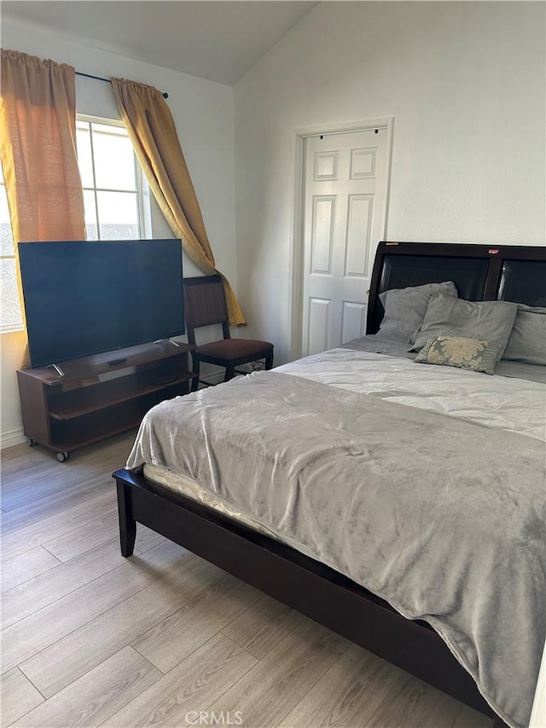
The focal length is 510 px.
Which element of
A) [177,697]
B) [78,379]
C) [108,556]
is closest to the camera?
[177,697]

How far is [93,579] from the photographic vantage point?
2164 millimetres

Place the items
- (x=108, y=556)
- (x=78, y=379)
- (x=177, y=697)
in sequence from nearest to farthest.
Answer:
(x=177, y=697), (x=108, y=556), (x=78, y=379)

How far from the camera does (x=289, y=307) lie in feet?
14.6

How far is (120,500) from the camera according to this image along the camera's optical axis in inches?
88.2

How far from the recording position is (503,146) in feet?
10.5

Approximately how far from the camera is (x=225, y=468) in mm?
1867

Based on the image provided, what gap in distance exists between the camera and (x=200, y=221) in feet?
13.8

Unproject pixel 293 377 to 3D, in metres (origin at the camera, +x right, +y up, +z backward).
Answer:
(0.10, -0.07, -2.50)

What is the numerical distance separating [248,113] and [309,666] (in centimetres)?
411

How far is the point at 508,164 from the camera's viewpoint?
3211 millimetres

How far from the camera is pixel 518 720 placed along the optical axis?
127 cm

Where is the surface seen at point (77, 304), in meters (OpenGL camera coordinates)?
(-1.23, 0.37, -3.22)

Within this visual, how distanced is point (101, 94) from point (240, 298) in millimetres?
2017

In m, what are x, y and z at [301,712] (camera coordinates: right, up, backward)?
(0.09, -1.07, -1.59)

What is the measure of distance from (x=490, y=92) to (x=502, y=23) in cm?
37

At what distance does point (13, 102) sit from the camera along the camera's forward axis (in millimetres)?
2957

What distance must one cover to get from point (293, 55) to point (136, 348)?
8.40 feet

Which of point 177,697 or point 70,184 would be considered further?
point 70,184

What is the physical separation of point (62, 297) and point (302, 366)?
155 centimetres

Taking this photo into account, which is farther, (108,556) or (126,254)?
(126,254)

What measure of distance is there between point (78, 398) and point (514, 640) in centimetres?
286

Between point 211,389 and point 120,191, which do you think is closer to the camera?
point 211,389
